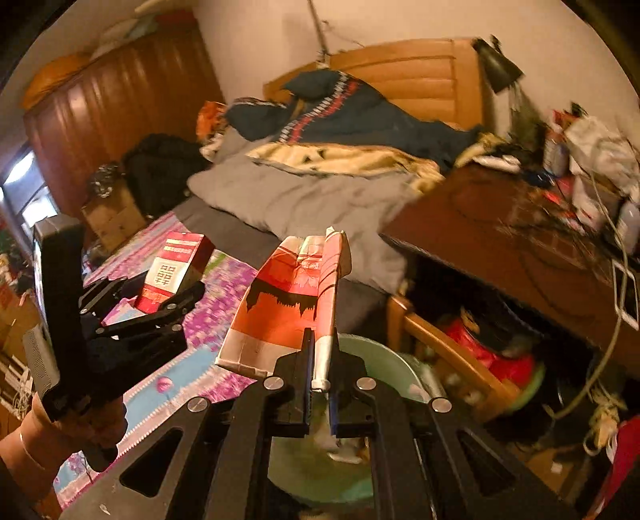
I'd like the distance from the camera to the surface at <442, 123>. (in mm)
676 mm.

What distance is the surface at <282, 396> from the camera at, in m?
0.076 m.

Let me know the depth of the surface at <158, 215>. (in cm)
163.0 cm.

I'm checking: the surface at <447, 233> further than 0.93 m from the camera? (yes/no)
No.

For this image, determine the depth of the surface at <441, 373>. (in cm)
36.8 cm.

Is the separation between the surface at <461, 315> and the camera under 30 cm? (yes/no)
No.

